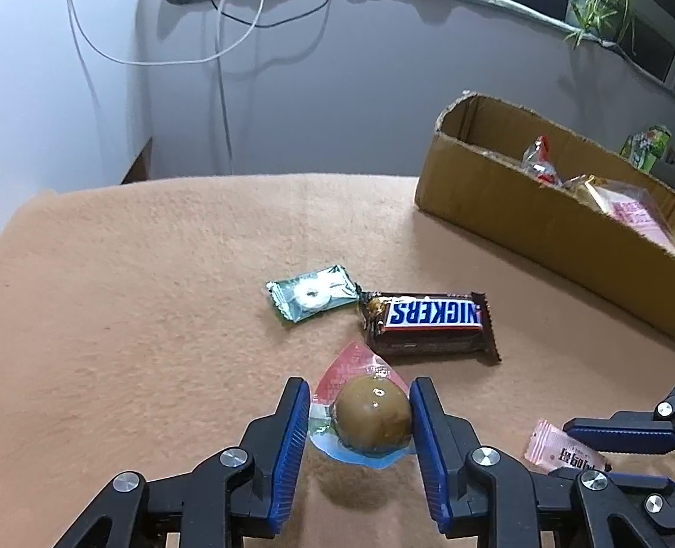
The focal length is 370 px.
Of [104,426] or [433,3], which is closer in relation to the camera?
[104,426]

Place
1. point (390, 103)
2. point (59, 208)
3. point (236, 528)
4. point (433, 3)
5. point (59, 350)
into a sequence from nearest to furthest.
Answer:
point (236, 528), point (59, 350), point (59, 208), point (433, 3), point (390, 103)

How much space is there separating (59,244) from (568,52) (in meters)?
0.872

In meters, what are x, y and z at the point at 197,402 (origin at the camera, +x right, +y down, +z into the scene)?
(-0.061, 0.054, 0.142)

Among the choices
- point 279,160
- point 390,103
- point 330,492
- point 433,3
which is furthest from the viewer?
point 279,160

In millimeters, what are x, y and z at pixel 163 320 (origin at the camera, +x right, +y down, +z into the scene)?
(-88, 22, 169)

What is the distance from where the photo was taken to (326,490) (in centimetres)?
12.2

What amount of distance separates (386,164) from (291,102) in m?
0.231

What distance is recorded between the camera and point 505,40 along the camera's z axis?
0.538 m

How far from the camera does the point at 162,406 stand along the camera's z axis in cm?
13.8

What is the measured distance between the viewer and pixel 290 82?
0.579 m

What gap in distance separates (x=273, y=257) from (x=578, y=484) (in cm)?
18.4

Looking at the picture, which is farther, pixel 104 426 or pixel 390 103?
pixel 390 103

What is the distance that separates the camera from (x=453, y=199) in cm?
23.5

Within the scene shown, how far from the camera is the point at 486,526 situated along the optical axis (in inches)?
2.24

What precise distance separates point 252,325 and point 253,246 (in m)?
0.057

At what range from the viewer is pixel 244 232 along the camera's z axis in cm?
22.2

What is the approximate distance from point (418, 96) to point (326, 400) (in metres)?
0.644

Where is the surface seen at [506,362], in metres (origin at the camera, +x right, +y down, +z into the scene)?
(0.088, 0.046, 0.173)

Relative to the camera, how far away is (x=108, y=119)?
408mm

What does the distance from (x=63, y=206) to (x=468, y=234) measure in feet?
1.024

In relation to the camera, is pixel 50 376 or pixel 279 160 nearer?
pixel 50 376

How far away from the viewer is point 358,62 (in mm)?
563
